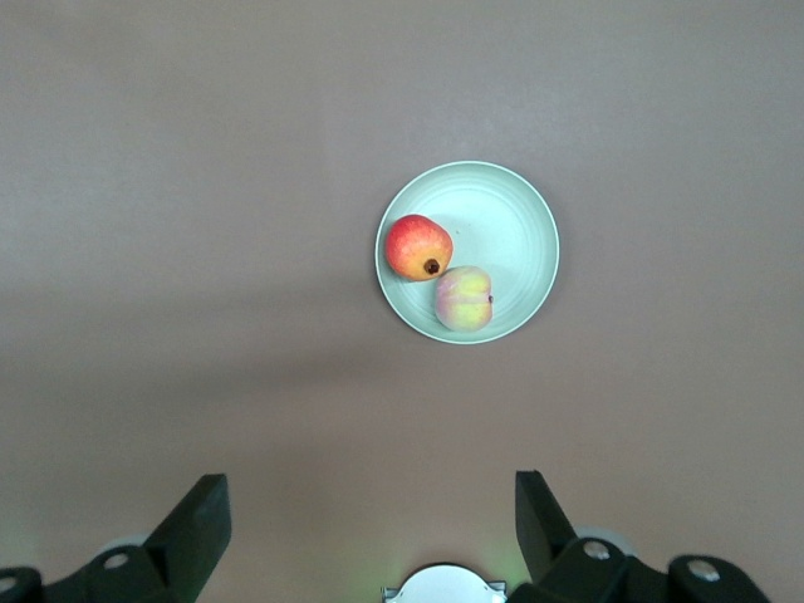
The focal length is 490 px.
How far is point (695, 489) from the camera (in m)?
0.670
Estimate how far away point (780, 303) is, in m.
0.611
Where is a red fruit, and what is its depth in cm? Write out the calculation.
Location: (417, 244)
Opposite edges: (387, 235), (449, 262)
Size in the image = sqrt((449 - 387)^2 + (262 - 235)^2) = 68 px
Real size ≈ 7.6 cm
Distance from the camera = focal length * real size / size in the image = 490 * 7.6 / 68 = 54.8 cm
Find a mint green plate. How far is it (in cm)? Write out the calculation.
Location: (498, 220)
Opposite edges: (467, 161), (467, 343)
Size in the image = 343 - 161 = 182 px
Real size ≈ 22.4 cm
Distance from the camera = focal length * real size / size in the image = 490 * 22.4 / 182 = 60.3 cm
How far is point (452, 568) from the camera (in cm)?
70.7
